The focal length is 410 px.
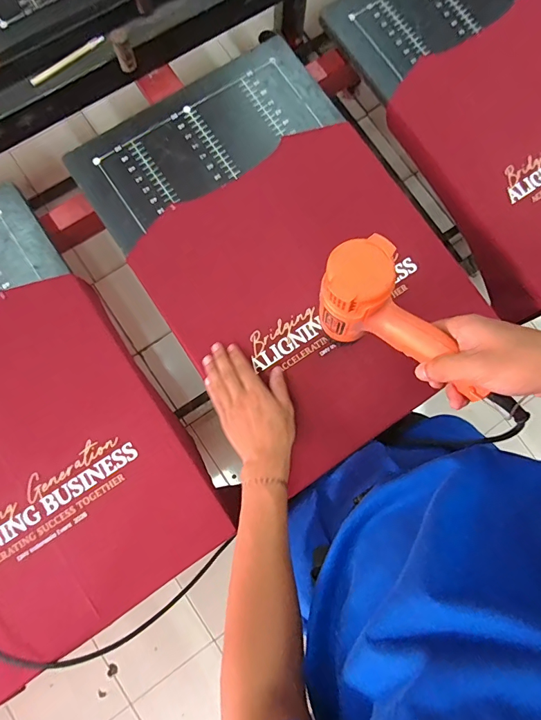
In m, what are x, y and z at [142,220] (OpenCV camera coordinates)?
(-0.190, -0.207, 0.603)

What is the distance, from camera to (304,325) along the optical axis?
0.58m

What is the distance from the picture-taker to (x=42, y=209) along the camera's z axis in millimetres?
651

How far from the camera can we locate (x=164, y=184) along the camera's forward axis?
612mm

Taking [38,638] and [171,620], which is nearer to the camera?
[38,638]

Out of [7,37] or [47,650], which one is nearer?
[47,650]

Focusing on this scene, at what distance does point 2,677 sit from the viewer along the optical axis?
22.35 inches

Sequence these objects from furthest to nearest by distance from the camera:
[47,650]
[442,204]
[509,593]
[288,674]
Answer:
[442,204], [47,650], [288,674], [509,593]

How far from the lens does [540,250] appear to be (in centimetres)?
63.9

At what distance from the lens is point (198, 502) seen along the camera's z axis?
0.54m

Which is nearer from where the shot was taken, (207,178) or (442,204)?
(207,178)

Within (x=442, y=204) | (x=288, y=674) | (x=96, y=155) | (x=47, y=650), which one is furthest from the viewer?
(x=442, y=204)

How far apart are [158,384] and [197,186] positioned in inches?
36.90

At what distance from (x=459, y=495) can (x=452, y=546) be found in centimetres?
5.8

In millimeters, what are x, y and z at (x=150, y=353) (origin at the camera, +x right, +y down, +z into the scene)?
(-421, -23, 1430)

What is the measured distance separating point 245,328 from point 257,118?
13.29 inches

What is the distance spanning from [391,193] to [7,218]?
0.56 meters

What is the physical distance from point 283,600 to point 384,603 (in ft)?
0.40

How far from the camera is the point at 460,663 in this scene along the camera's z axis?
22.4 centimetres

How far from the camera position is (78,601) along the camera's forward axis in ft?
1.69

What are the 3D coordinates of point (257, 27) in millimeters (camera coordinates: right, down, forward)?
(-52, -1357, 1663)

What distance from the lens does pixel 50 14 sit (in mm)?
657

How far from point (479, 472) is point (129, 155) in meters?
0.63
